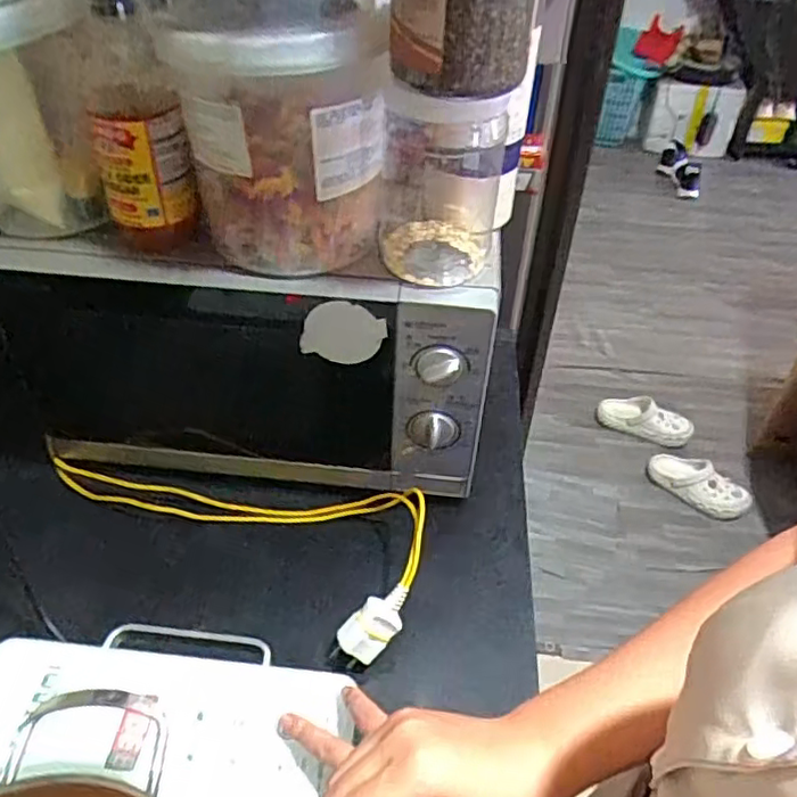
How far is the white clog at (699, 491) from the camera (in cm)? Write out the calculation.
Endpoints: (654, 455), (746, 513)
True size ≈ 27.2 cm
Size in pixels = √((746 - 654)² + (513 - 455)²) = 109 px
Focal length ≈ 690 px
Distance = focal length × true size / size in pixels = 690 × 27.2 / 109 = 172.2 cm
